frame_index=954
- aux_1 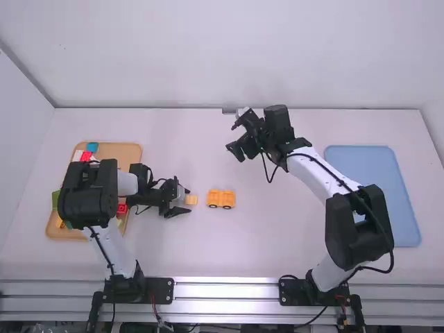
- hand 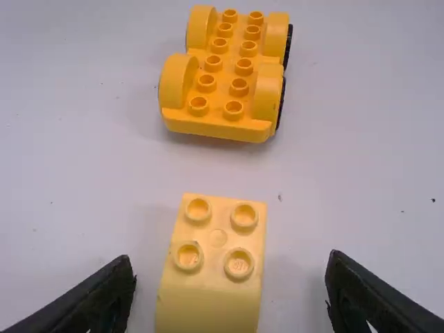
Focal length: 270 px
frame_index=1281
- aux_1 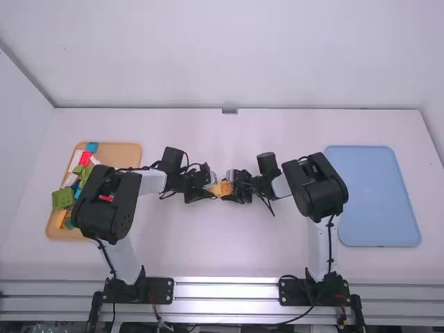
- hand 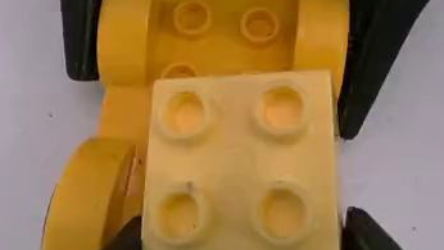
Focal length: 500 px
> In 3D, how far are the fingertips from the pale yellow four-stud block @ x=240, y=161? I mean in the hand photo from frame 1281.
2.2 cm.
